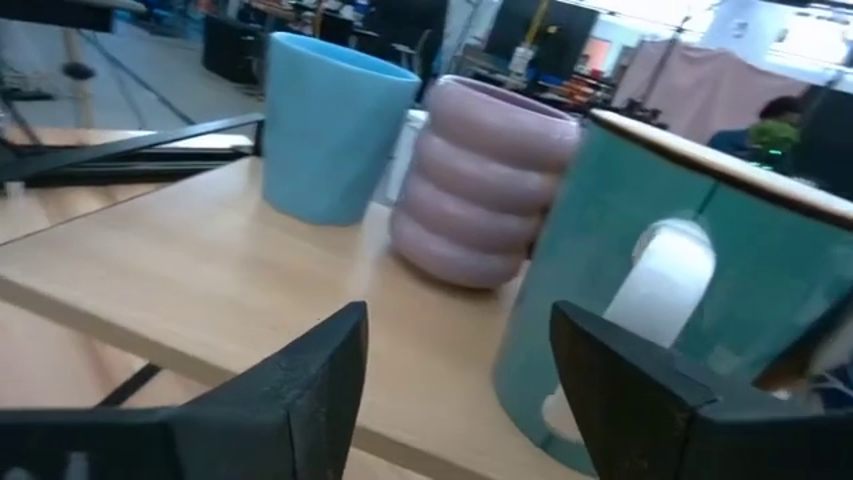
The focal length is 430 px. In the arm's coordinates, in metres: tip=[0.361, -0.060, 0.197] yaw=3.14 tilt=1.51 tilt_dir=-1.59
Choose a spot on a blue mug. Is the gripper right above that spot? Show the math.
Blue mug: at (335, 127)
Spot straight below the gripper: below the image
Offset right in the image: about -0.062 m
Offset up in the image: about 0.152 m
Image right, in the arm's axes = (cos(yaw), sin(yaw)) = (cos(3.14), sin(3.14)) = (-1.000, 0.002)
Image up, in the arm's axes = (-sin(yaw), cos(yaw)) = (-0.002, -1.000)
Move = offset right * image right + offset up * image up = -0.062 * (-1.000, 0.002) + 0.152 * (-0.002, -1.000) = (0.062, -0.152) m
New position = tip + move = (0.361, -0.060) + (0.062, -0.152) = (0.423, -0.212) m
Length of the move = sqrt(0.062^2 + (-0.152)^2) = 0.164 m
Lined up (within 0.02 m)? 0.164 >= 0.02, so no
